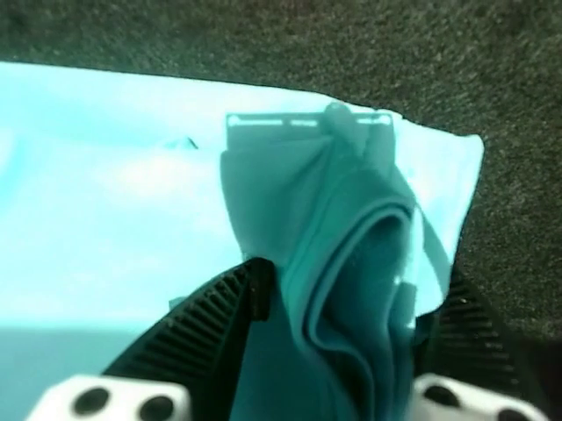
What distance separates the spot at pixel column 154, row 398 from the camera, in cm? 7.8 cm.
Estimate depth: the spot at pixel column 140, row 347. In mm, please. 93 mm.
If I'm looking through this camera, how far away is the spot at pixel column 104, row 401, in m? 0.077 m.
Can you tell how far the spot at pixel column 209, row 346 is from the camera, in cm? 9.6 cm.
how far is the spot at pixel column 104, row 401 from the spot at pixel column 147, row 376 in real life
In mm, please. 10 mm.
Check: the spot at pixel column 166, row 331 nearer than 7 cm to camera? No.
